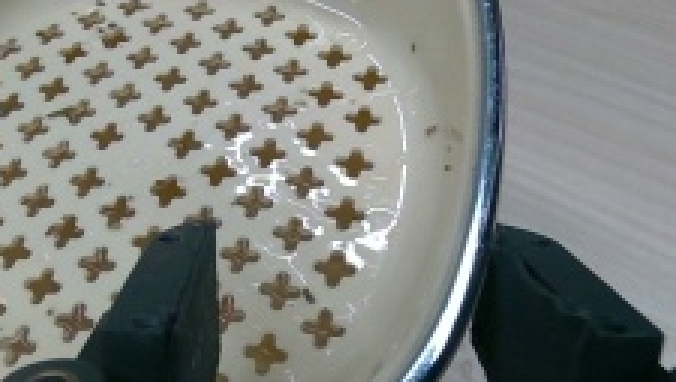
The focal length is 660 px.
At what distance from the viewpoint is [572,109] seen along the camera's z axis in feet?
0.937

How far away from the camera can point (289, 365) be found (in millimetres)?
109

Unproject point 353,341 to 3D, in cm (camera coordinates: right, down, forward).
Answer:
(0.2, 2.5, 11.0)

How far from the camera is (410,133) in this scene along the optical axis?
142mm

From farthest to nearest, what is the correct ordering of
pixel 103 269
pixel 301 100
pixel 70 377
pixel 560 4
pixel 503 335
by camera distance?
pixel 560 4 → pixel 301 100 → pixel 103 269 → pixel 503 335 → pixel 70 377

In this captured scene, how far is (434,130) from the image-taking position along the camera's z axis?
135 millimetres

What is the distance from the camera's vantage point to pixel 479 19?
115 mm

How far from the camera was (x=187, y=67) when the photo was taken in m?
0.161

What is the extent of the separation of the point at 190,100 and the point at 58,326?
0.063 m

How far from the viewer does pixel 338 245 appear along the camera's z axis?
0.125m

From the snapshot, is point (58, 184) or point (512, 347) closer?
point (512, 347)

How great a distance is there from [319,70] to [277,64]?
1.1cm

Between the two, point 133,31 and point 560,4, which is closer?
point 133,31

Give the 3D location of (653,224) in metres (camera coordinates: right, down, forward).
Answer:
(0.117, 0.013, 0.252)

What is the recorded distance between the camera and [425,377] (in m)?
0.077

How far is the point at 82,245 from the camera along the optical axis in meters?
0.128

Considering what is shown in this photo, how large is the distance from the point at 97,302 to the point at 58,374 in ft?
0.183

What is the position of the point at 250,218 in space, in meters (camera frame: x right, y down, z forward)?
(-0.018, 0.006, 0.130)

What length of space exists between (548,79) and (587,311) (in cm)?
24.1

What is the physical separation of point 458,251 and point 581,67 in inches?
9.46

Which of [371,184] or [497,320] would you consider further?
[371,184]

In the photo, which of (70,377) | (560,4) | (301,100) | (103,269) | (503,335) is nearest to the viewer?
(70,377)

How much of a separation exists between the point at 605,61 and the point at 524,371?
0.831 ft
